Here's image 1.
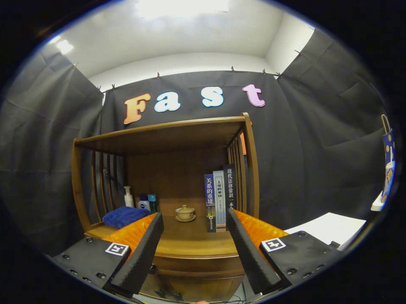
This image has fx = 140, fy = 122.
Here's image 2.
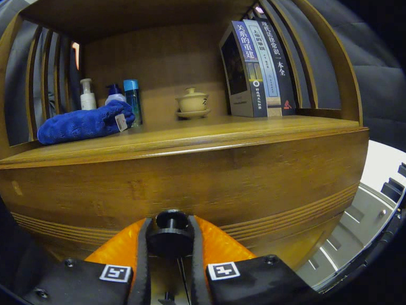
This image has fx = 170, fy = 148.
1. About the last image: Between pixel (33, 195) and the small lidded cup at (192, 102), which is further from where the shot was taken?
the small lidded cup at (192, 102)
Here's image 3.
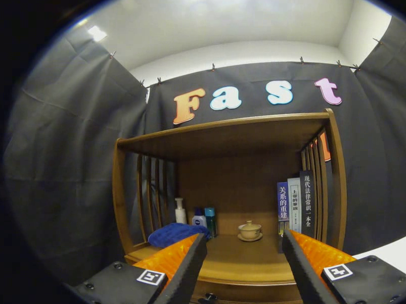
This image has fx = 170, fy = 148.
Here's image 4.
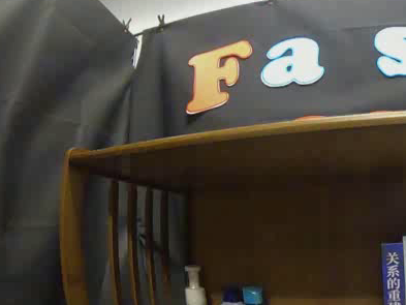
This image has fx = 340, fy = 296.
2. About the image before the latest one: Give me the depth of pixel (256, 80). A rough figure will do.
approximately 130 centimetres
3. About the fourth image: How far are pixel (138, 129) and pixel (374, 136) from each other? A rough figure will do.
approximately 147 centimetres
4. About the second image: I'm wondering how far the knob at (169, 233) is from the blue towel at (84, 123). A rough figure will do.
approximately 25 centimetres
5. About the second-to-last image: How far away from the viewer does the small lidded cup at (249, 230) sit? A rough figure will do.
approximately 52 centimetres
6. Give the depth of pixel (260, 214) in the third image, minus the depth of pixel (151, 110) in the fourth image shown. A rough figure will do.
-112 centimetres
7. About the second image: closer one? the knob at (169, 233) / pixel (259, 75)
the knob at (169, 233)
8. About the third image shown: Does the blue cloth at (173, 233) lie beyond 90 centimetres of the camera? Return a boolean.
false
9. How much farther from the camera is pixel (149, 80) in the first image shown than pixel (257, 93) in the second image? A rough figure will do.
110 centimetres
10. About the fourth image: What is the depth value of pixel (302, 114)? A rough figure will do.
approximately 127 centimetres
